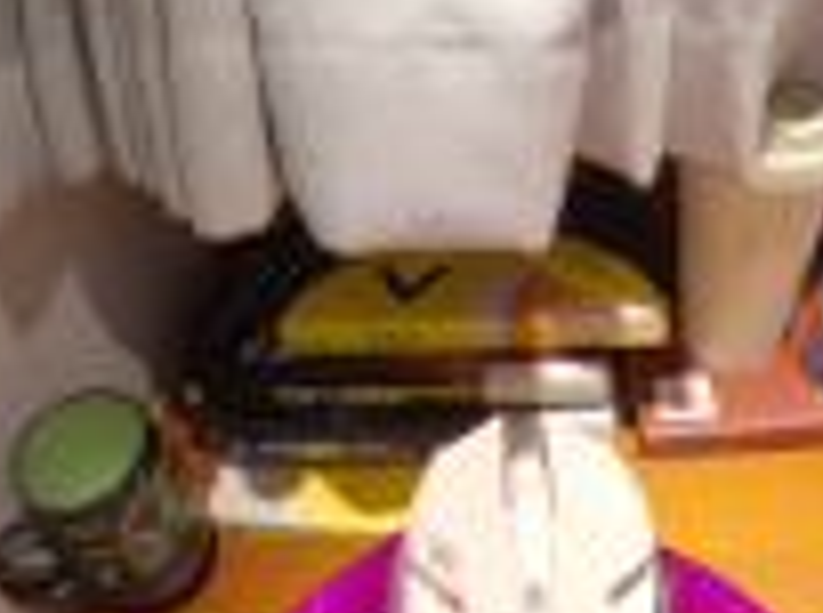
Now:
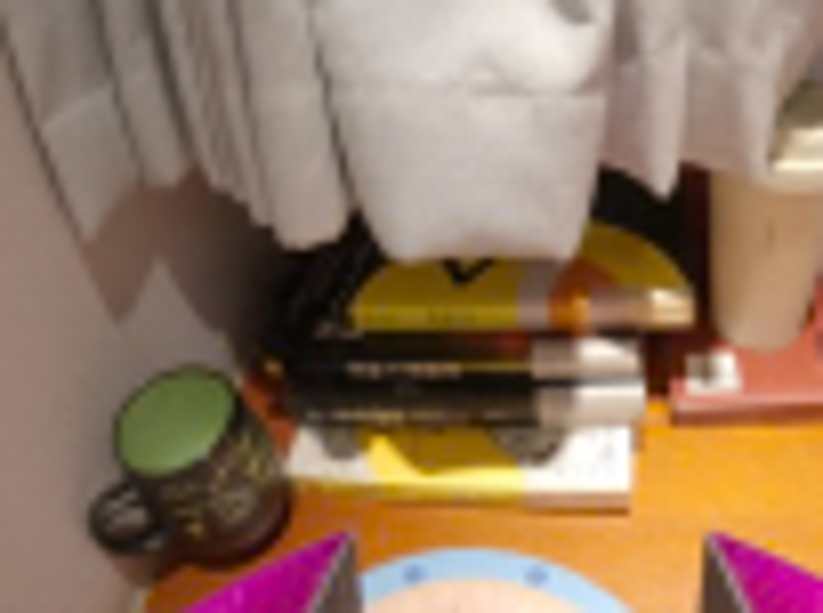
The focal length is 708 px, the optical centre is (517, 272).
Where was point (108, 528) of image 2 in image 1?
[9, 571]
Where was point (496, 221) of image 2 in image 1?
[454, 203]
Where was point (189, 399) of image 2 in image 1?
[98, 425]
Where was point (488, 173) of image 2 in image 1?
[445, 145]
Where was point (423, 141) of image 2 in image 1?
[369, 106]
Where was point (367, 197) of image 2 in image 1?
[299, 176]
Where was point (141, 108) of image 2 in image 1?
[55, 92]
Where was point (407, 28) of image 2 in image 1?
out of view
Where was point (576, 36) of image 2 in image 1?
out of view
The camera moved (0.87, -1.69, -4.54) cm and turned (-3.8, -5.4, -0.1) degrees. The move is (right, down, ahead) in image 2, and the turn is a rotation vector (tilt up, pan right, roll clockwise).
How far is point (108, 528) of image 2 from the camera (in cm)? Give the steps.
Same point in image 1: (9, 571)
Lens distortion: too large to triangulate
Estimated depth ≈ 33.1 cm
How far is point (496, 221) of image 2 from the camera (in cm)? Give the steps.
Same point in image 1: (454, 203)
Lens distortion: small
Corrected for the turn = (454, 203) rotated by (3.8, 5.4, 0.1) degrees = (521, 156)
Shift in y = 156 − 221 = -65 px
Pixels from centre = 156 − 272 = -116 px
Depth = (focal length × move down − pixels from centre × move ahead) ÷ shift = (708 × (-1.69) − (-116) × (-4.54)) ÷ (-65) = (-1196.52 − 526.64) ÷ (-65) = -1723.16 ÷ (-65) = 26.5 cm
